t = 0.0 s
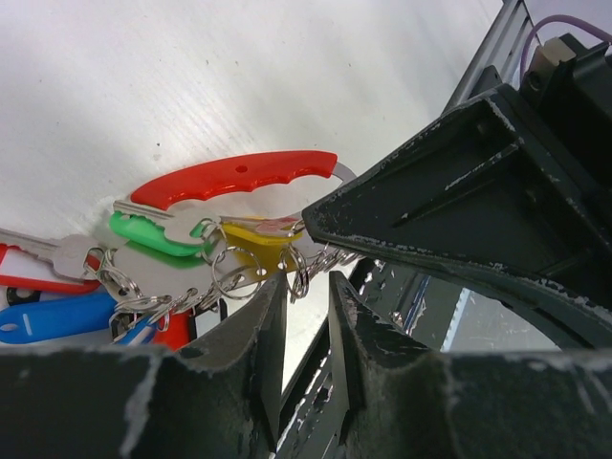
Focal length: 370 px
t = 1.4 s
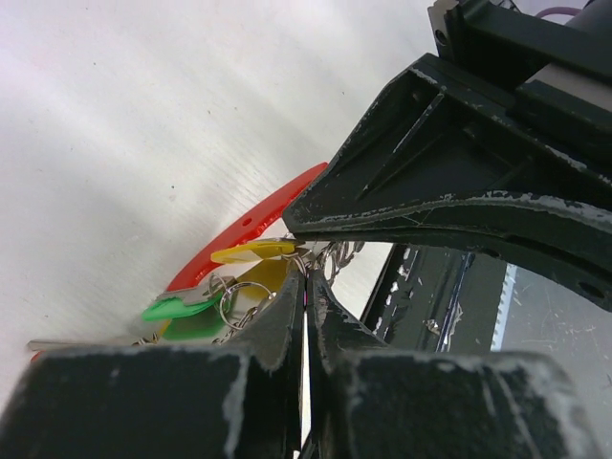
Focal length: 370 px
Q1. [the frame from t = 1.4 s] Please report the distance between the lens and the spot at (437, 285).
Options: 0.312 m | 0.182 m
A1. 0.312 m

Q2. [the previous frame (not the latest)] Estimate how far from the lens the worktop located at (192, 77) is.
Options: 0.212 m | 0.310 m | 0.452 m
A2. 0.212 m

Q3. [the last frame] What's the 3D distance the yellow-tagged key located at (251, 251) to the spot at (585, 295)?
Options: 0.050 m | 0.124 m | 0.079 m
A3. 0.124 m

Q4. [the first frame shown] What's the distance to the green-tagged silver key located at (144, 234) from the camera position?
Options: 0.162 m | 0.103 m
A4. 0.162 m

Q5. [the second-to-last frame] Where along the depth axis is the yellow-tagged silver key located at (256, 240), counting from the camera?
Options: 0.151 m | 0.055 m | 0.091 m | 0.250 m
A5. 0.151 m

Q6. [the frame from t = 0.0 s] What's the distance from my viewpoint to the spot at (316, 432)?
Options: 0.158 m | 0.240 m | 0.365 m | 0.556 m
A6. 0.240 m

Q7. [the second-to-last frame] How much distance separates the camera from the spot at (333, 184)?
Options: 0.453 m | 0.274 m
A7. 0.274 m

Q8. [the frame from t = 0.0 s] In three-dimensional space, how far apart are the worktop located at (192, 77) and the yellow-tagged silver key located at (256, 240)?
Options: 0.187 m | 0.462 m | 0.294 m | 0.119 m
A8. 0.119 m

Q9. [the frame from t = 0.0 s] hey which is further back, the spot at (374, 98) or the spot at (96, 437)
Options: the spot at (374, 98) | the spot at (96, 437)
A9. the spot at (374, 98)

